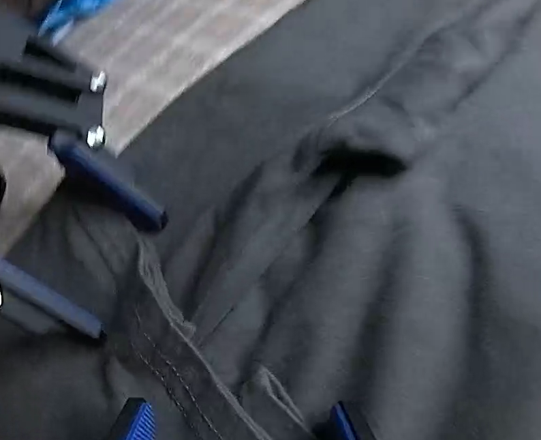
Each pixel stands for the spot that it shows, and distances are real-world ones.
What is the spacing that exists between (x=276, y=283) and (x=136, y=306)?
0.051m

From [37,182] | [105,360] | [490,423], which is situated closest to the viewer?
[490,423]

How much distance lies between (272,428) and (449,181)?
0.340 feet

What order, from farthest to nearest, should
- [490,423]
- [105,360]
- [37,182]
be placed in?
[37,182]
[105,360]
[490,423]

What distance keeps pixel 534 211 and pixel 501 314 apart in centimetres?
4.4

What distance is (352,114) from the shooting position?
15.8 cm

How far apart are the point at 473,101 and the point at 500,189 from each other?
0.046m

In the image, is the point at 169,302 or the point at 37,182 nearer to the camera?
the point at 169,302

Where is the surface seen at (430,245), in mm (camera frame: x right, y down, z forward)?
(52, 7, 130)

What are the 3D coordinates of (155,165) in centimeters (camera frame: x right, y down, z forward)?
(-5.2, -2.6, 18.8)

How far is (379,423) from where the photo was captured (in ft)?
0.342

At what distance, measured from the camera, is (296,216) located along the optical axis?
147mm

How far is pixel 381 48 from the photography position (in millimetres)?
188

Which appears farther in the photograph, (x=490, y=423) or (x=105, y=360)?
(x=105, y=360)

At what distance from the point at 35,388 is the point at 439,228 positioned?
0.159m

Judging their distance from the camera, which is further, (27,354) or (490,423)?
(27,354)

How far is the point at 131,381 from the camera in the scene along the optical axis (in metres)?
0.130

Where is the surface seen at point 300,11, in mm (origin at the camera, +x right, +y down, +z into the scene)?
(18, -120, 221)

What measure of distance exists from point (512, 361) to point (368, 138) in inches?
3.50

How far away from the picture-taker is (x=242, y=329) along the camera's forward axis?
13.1 cm

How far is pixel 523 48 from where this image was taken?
17.2 cm

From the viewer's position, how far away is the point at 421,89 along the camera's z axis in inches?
6.41

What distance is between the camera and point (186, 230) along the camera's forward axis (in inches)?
6.28
